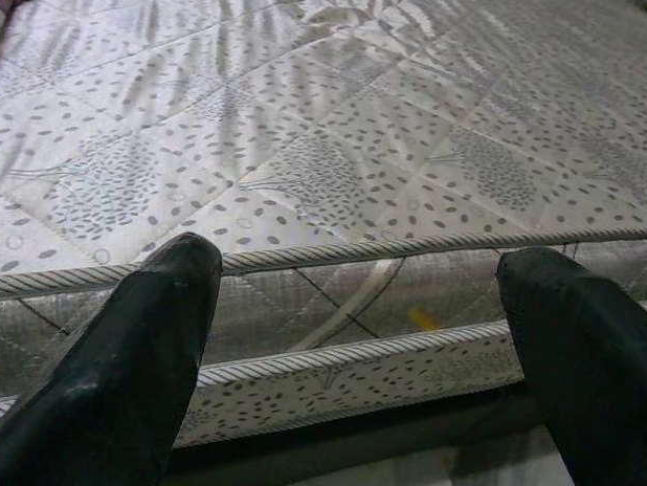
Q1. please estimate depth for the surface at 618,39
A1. 68.2 cm.

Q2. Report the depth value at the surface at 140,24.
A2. 45.1 cm.

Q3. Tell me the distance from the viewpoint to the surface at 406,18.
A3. 58.2 cm.

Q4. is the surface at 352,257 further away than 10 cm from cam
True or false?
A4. True.

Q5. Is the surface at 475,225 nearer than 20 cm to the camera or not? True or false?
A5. False.

